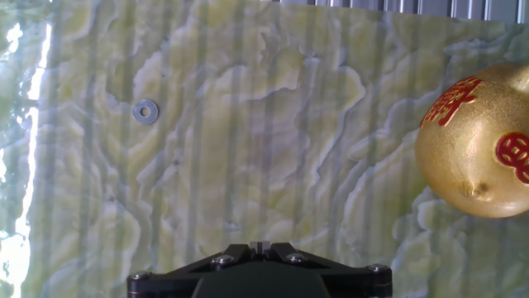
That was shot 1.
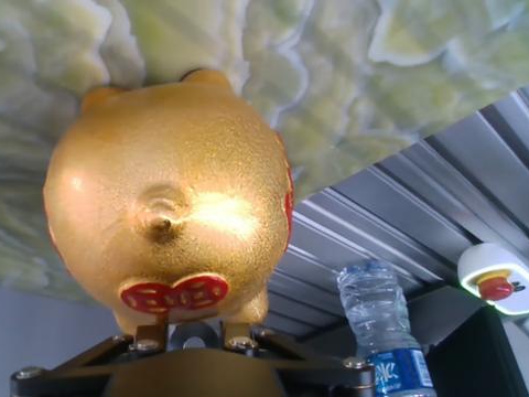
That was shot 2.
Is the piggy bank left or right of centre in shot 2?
Left.
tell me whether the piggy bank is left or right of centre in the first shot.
Right.
